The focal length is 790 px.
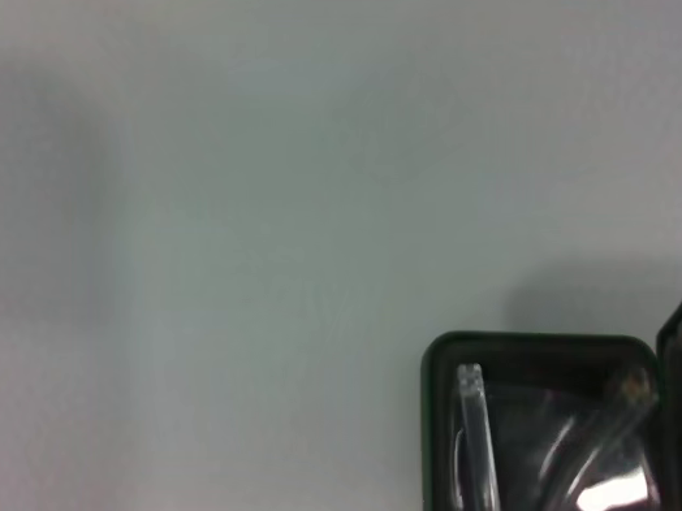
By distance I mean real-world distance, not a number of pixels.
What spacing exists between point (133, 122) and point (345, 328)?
3.88 inches

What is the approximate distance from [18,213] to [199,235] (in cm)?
5.8

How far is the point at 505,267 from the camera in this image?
25.6 cm

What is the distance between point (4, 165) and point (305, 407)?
0.125 m

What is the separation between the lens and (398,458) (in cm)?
23.8

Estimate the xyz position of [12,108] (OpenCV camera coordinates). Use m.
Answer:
(-0.109, -0.049, 0.261)

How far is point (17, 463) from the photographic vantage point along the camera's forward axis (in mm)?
231

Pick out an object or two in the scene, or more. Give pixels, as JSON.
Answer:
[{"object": "clear glasses", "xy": [572, 485]}, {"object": "green glasses case", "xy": [441, 356]}]

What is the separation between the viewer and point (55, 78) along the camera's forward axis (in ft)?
0.867

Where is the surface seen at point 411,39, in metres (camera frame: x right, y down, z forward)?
(0.024, -0.074, 0.274)

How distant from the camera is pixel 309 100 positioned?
26.7 cm

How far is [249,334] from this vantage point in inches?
9.66

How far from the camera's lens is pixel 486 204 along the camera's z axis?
261mm

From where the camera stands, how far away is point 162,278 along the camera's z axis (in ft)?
0.816

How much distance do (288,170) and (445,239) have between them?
0.185 feet
